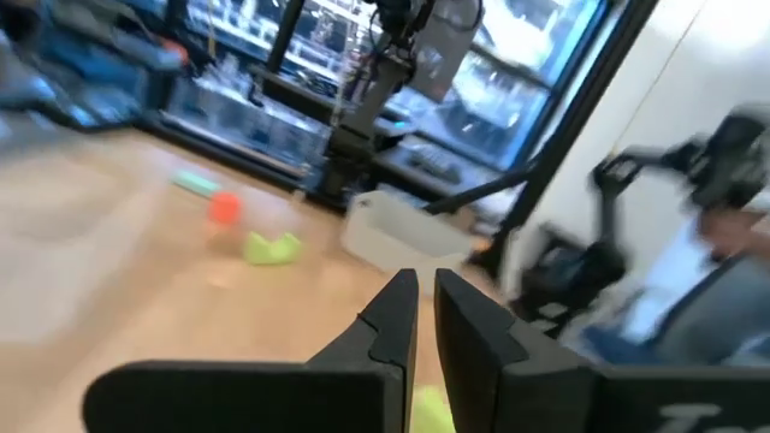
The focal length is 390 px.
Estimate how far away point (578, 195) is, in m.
3.246
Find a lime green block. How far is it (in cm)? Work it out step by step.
Pixel: (262, 251)
Endpoints: (244, 248), (300, 248)
Size in pixels = 300 - 244 = 56 px
True size: about 7.1 cm
Distance = focal length * true size / size in pixels = 390 * 7.1 / 56 = 49.4 cm
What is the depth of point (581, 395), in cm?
3.6
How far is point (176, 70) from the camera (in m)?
1.920
